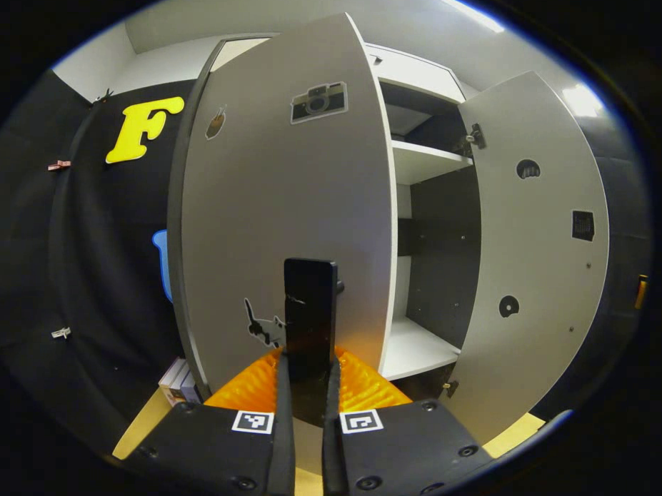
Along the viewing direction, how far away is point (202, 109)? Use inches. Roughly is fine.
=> ~7 in
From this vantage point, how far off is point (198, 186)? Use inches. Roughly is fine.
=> ~7 in
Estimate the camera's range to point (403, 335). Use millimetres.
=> ~532 mm
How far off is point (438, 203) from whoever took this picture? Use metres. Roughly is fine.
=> ~0.49 m
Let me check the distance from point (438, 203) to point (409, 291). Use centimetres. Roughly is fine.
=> ~29 cm
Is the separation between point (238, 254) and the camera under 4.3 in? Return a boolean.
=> false
